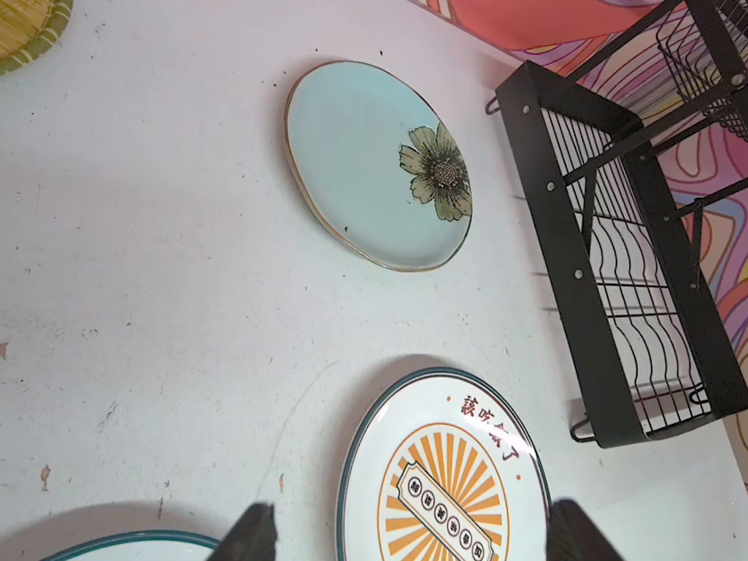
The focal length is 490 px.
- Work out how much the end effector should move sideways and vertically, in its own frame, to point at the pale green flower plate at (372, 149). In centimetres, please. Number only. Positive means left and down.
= 3.6, 3.7
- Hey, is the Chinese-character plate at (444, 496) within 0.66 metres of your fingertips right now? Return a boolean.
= True
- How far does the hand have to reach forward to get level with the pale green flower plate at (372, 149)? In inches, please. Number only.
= 15.2
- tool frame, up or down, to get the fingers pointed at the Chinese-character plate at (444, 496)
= down
